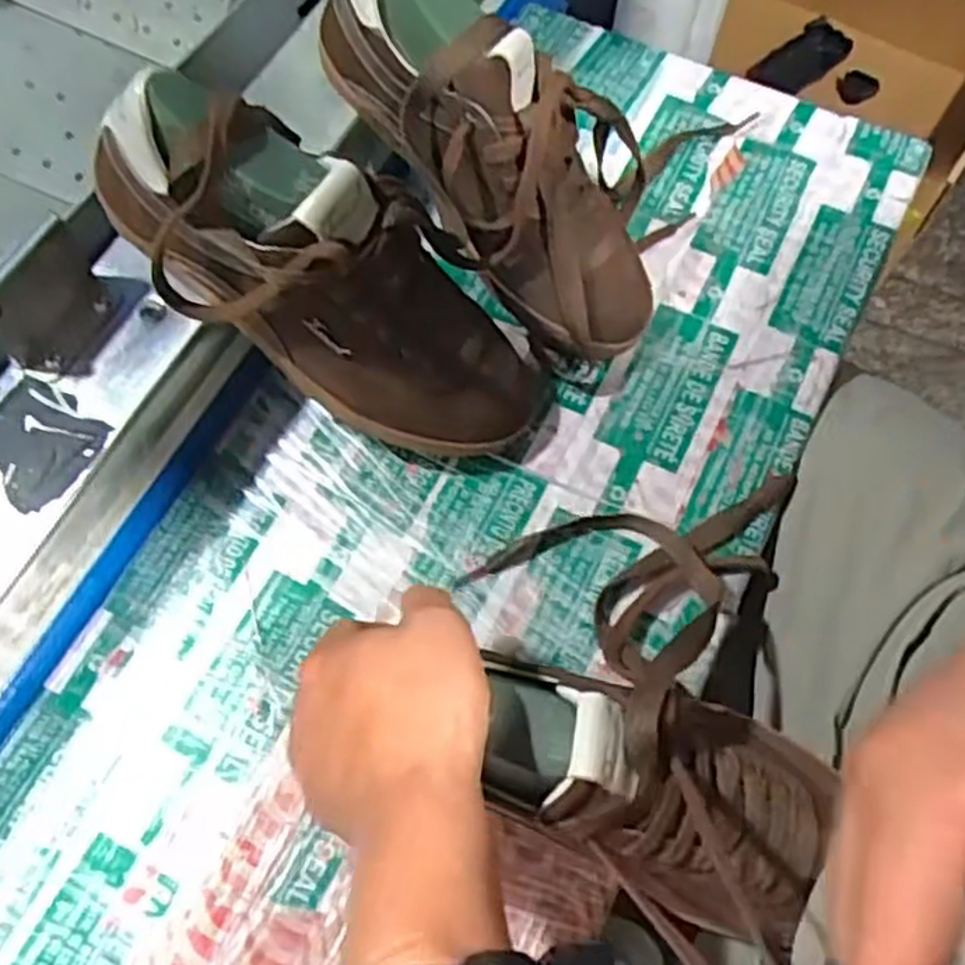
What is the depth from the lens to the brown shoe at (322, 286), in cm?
48.0
